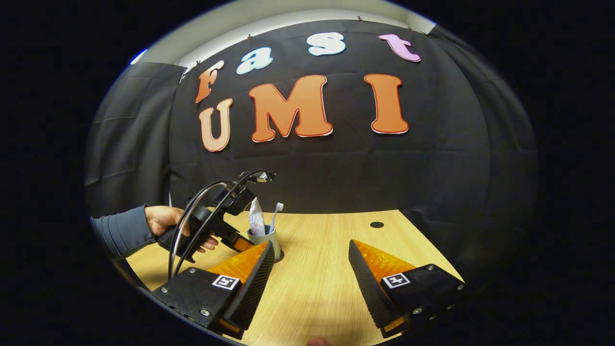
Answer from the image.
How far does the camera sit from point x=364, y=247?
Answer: 0.119 meters
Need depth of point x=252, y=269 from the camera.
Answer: 0.089 meters
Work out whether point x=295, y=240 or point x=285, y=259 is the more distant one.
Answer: Point x=295, y=240
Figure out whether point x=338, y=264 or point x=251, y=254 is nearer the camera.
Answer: Point x=251, y=254
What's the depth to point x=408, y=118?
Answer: 0.451 meters
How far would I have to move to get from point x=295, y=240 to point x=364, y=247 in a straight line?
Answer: 0.386 meters
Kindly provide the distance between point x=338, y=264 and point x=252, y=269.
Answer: 0.309 meters
